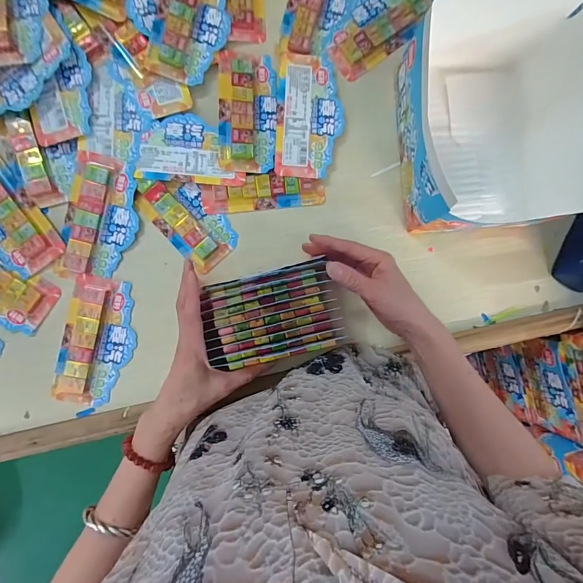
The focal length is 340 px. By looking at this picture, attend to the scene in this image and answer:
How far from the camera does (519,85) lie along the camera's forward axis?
0.410 meters

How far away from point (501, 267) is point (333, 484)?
14.46 inches

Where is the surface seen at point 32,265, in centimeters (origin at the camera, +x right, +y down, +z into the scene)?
(-29.3, -2.9, 38.6)

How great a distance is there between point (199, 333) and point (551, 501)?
311mm

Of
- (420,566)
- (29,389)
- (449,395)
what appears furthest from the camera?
(29,389)

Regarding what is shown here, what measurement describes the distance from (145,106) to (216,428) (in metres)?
0.362

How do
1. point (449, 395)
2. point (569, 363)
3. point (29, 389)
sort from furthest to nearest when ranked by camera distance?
point (569, 363) > point (29, 389) > point (449, 395)

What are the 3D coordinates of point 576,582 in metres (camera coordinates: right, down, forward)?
(0.136, 0.139, 0.163)

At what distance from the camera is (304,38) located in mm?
408

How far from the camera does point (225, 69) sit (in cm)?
40.0

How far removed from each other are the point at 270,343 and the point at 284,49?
35.2 cm

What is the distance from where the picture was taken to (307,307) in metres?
0.378

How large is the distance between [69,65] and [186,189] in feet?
0.579

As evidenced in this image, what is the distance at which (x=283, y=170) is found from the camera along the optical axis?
40.4 cm

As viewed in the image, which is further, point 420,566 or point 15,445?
point 15,445

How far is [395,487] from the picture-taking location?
19.7 cm

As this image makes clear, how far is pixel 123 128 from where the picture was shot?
0.389m

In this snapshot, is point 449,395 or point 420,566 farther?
point 449,395

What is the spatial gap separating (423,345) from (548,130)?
28.9 cm

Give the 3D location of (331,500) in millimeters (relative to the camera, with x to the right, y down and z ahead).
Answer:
(22, 116, 190)

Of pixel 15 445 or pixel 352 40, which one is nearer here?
pixel 15 445

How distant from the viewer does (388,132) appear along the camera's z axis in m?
0.422

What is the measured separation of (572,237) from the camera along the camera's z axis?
1.417ft
